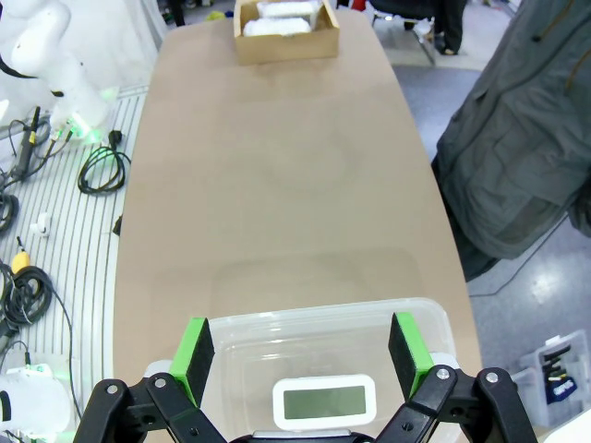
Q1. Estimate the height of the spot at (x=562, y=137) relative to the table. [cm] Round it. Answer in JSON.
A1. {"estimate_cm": 20}

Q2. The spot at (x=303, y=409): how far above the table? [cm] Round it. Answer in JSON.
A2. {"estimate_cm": 5}

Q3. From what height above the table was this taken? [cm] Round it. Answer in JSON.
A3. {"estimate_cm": 51}

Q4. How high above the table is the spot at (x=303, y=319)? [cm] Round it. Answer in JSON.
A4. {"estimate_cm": 9}

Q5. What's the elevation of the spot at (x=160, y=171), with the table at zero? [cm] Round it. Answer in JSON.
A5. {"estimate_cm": 0}

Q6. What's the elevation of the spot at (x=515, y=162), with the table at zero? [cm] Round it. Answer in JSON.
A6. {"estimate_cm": 9}

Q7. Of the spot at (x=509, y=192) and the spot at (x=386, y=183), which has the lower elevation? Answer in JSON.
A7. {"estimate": "spot at (x=386, y=183)"}

